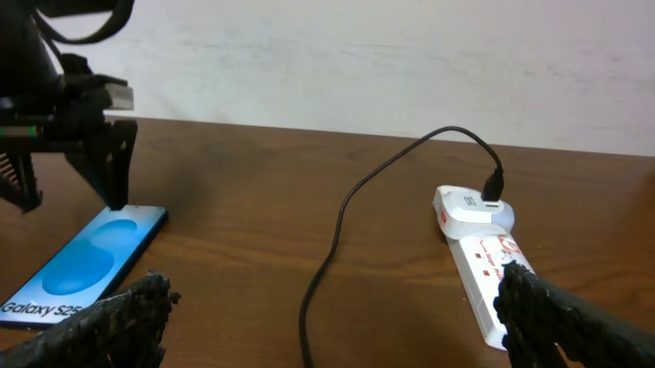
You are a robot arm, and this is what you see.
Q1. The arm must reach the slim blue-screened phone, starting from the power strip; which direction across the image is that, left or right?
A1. left

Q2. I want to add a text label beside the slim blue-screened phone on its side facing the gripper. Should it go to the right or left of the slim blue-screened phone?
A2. right

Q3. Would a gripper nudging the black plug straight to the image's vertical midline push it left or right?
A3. left

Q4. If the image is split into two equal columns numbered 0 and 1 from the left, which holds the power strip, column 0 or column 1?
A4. column 1

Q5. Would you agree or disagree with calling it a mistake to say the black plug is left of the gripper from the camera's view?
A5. agree

